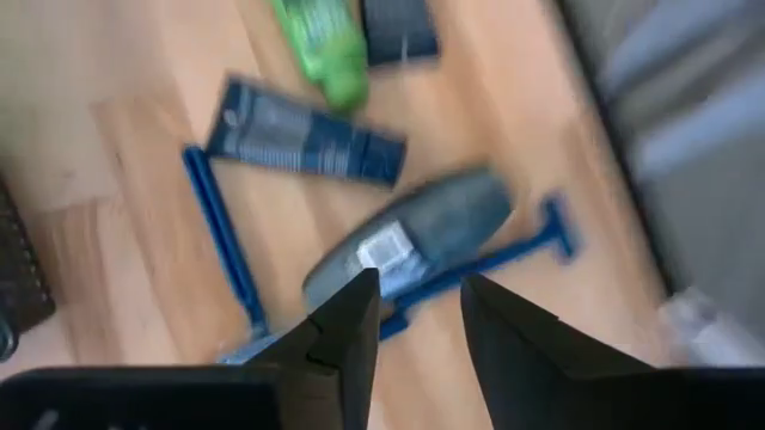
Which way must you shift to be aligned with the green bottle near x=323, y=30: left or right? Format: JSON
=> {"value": "left"}
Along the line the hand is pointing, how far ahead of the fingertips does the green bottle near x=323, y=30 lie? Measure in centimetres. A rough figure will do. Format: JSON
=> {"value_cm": 12}
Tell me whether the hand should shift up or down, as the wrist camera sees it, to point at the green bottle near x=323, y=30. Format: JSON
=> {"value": "up"}
